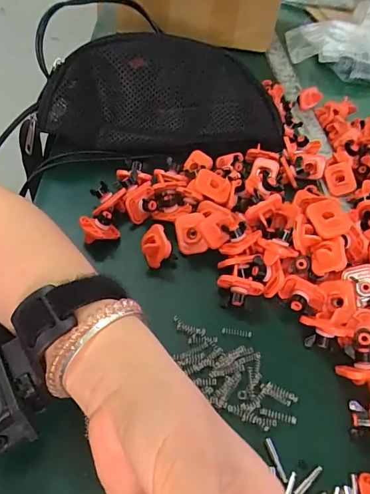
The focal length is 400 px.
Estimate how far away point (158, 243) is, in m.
0.328
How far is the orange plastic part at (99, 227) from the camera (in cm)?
34.6
